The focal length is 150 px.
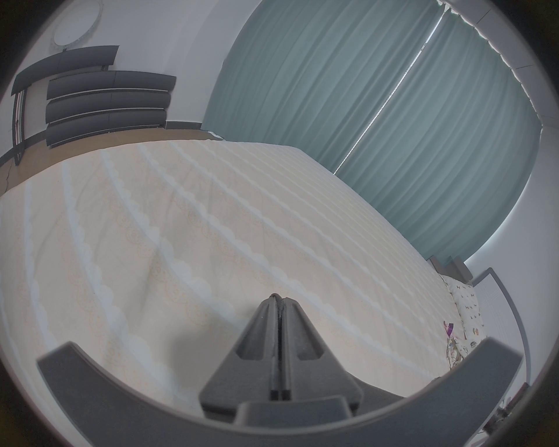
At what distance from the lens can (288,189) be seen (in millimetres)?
401

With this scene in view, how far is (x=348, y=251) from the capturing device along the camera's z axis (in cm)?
32.4

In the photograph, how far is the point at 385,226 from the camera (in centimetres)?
73.8

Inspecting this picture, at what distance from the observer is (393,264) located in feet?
1.388

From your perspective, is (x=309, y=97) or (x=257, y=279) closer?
(x=257, y=279)

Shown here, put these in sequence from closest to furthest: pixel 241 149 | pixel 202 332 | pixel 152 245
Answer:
pixel 202 332 < pixel 152 245 < pixel 241 149

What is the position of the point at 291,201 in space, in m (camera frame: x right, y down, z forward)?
(0.030, -0.052, 0.357)

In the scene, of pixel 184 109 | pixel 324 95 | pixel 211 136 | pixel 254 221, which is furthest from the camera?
pixel 211 136

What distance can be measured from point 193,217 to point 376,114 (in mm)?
1453

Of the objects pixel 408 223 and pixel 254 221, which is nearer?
pixel 254 221

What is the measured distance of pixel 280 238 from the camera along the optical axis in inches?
9.61

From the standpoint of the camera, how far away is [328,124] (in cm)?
113.8

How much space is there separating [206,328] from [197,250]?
0.085 meters

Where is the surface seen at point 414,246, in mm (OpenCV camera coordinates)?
(1357, 236, 1192)

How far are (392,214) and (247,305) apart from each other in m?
1.506

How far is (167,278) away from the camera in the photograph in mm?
121

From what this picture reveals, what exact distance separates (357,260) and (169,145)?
1.653 feet

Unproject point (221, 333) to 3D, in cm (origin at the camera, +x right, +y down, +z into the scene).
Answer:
(-5.1, 9.8, 11.2)

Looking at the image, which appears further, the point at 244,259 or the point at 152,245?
the point at 244,259

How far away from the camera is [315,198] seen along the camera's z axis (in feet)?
1.471

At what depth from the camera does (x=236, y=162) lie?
372 millimetres

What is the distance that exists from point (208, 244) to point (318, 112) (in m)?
1.455

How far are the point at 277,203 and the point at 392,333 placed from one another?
349 mm
